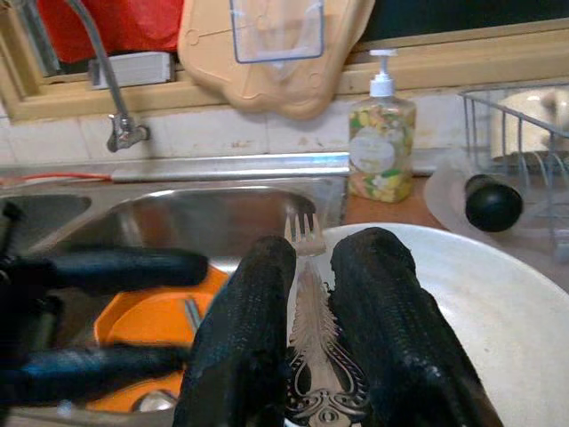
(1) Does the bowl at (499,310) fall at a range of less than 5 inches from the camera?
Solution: No.
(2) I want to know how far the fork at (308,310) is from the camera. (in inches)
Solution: About 4.1 inches.
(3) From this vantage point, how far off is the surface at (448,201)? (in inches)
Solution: About 15.6 inches.
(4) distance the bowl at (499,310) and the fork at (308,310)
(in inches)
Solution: About 5.8 inches.
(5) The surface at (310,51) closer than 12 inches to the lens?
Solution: No.
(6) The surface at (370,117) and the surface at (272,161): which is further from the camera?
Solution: The surface at (272,161).
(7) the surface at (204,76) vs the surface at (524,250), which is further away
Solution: The surface at (204,76).
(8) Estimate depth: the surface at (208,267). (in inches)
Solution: About 6.3 inches.
